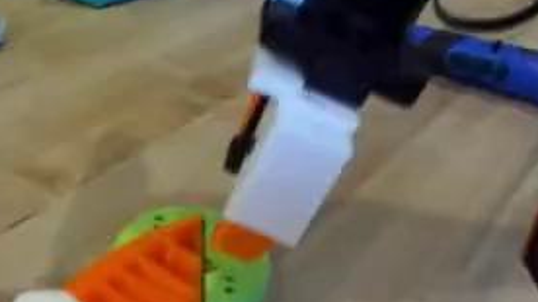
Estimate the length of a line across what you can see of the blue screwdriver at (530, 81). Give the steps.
True size ≈ 4.1 cm
Opposite edges: (527, 100), (537, 52)
Apparent size = sqrt((537 - 527)^2 + (100 - 52)^2) = 49 px
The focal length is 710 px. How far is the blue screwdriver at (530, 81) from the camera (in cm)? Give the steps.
Depth = focal length * true size / apparent size = 710 * 4.1 / 49 = 59.4 cm
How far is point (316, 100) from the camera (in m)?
0.286
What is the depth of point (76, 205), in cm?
45.3
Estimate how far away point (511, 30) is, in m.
0.772
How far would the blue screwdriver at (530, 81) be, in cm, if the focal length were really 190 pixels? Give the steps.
Depth = focal length * true size / apparent size = 190 * 4.1 / 49 = 15.9 cm
